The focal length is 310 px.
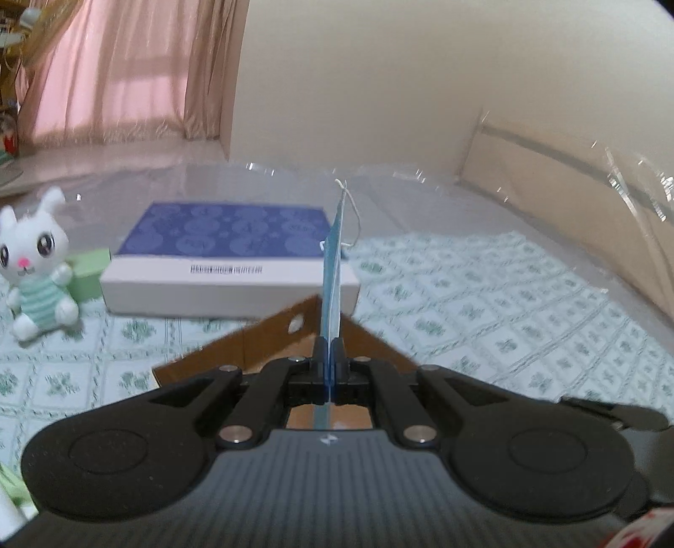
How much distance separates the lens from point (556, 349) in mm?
429

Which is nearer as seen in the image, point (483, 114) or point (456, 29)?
point (456, 29)

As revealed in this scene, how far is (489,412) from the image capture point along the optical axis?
2.45 inches

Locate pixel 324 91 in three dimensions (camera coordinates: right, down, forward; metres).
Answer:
(-0.017, -0.699, 1.116)

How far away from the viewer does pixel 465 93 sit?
1.335m

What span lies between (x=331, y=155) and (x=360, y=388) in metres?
1.283

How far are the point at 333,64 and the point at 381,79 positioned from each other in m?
0.227

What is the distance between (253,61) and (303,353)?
3.502 ft

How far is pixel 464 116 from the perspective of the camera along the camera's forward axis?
1411 millimetres

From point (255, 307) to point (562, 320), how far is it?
595mm

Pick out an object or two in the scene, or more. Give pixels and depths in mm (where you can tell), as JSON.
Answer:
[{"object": "green block", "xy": [85, 273], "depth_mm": 356}, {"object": "white plush bunny", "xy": [36, 261]}, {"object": "blue patterned lid", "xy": [227, 252], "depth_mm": 437}, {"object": "open brown cardboard box", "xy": [277, 333], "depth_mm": 353}, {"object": "light blue face mask", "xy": [332, 269]}]

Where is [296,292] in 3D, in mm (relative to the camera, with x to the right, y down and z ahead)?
(-41, 32, 402)

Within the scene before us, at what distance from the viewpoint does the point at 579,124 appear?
95.5 cm

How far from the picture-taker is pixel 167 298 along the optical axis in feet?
1.209

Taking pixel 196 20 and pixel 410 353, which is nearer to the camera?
pixel 410 353

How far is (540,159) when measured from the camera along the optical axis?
45.17 inches

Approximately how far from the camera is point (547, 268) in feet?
2.428

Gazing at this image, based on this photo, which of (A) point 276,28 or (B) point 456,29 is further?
(B) point 456,29
